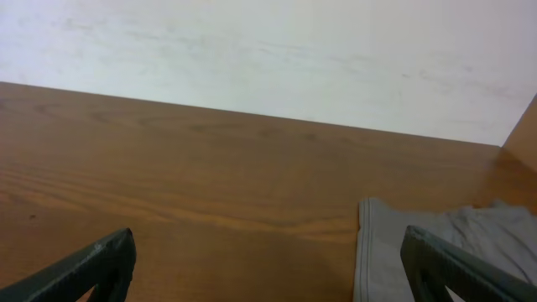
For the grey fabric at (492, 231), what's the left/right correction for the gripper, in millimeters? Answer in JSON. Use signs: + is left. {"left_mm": -297}
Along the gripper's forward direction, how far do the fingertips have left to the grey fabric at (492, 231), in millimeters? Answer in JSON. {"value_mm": 208}
